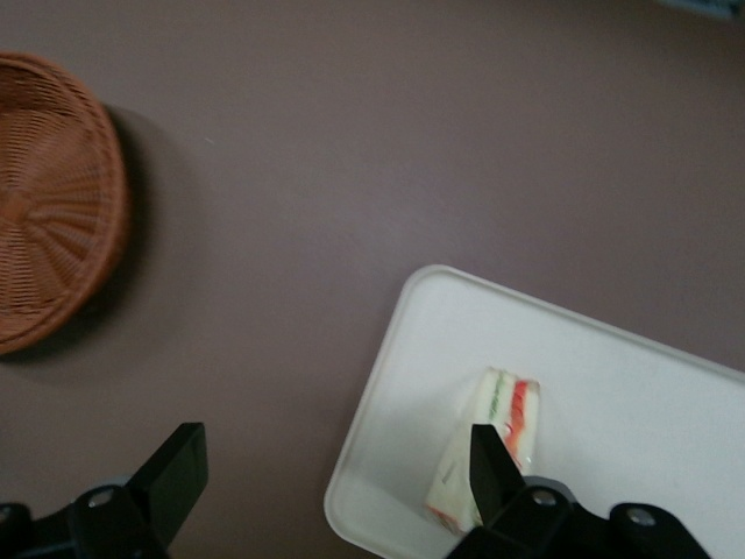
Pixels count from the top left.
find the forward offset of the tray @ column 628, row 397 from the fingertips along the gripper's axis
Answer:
21.6 cm from the fingertips.
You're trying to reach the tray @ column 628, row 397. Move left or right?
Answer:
Going by the photo, right.
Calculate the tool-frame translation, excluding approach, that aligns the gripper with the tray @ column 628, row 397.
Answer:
Go 23.3 cm right and 8.3 cm down.
